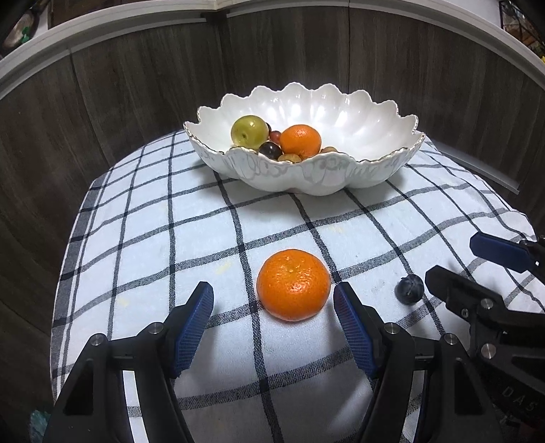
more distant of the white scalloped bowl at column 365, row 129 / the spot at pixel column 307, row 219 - the white scalloped bowl at column 365, row 129
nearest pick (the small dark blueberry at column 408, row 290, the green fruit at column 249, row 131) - the small dark blueberry
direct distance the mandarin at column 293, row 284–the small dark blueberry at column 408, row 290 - 8.4 centimeters
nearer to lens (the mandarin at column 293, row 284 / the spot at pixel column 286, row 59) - the mandarin at column 293, row 284
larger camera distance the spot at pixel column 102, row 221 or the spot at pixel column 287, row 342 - the spot at pixel column 102, row 221
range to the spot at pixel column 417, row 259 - 15.2 centimeters
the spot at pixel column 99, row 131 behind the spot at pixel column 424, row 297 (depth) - 18.6 centimeters
